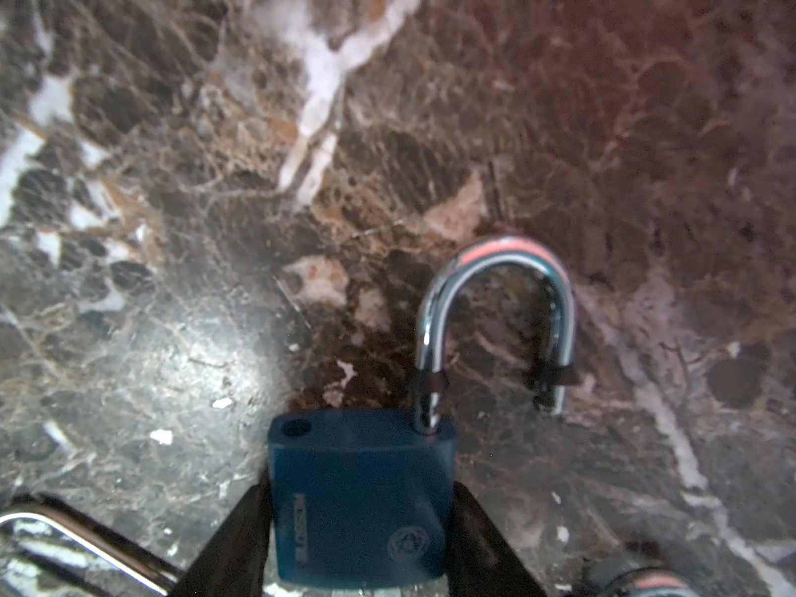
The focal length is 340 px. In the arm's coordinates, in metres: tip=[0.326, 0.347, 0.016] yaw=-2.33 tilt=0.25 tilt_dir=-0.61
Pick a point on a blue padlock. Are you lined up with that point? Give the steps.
Blue padlock: at (362, 465)
Going straight down, the gripper lands at: (349, 499)
Offset right in the image ≈ 0.003 m
Offset up in the image ≈ 0.021 m
Image right, in the arm's axes = (cos(yaw), sin(yaw)) = (cos(-2.33), sin(-2.33)) = (-0.688, -0.725)
Image up, in the arm's axes = (-sin(yaw), cos(yaw)) = (0.725, -0.688)
Move = offset right * image right + offset up * image up = 0.003 * (-0.688, -0.725) + 0.021 * (0.725, -0.688) = (0.013, -0.017) m
New position = tip + move = (0.326, 0.347) + (0.013, -0.017) = (0.339, 0.330) m
Length of the move = sqrt(0.013^2 + (-0.017)^2) = 0.021 m
Lined up (within 0.02 m)? 0.021 >= 0.02, so no
